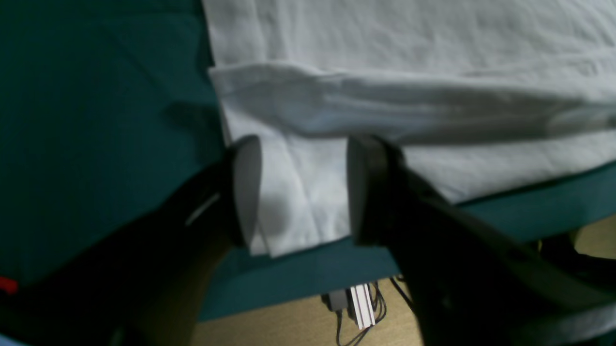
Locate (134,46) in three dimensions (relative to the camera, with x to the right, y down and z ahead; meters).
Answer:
(-0.097, -0.071, 0.149)

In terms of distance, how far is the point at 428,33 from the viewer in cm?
17.3

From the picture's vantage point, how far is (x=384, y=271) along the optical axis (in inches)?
6.63

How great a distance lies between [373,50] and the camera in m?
0.168

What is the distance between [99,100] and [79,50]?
0.096 ft

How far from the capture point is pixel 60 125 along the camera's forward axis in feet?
0.472

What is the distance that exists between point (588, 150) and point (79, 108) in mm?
335

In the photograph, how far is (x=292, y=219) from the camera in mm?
155

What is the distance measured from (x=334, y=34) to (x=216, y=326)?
0.988 metres

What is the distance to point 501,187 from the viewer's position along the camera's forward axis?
177 mm

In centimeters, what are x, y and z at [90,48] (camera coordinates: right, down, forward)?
(-12.0, -6.9, 14.6)

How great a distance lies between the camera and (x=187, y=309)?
2.67 inches

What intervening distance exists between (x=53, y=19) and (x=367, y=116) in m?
0.182

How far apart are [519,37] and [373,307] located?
36.42 inches

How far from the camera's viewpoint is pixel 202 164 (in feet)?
0.505

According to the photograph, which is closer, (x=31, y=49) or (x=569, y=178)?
(x=31, y=49)

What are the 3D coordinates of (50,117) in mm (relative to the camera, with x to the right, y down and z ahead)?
(-140, -30, 143)

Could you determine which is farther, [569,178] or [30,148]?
[569,178]

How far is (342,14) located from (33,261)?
227 millimetres

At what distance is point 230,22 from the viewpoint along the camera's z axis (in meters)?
0.156
